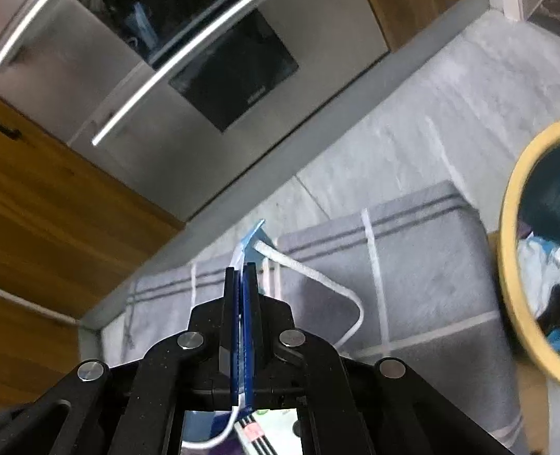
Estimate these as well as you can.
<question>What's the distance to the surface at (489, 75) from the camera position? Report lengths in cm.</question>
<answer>55.6 cm, roughly.</answer>
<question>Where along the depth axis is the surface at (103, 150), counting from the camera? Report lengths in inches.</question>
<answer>About 18.8 in.</answer>
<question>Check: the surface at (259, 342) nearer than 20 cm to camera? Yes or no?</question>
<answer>yes</answer>
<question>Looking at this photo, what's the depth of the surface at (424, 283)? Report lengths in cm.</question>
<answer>It's 28.5 cm away.</answer>
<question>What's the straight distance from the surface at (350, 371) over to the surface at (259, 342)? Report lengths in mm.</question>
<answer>26 mm or so.</answer>
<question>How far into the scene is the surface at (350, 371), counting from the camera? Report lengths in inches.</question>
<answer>Around 3.1 in.</answer>
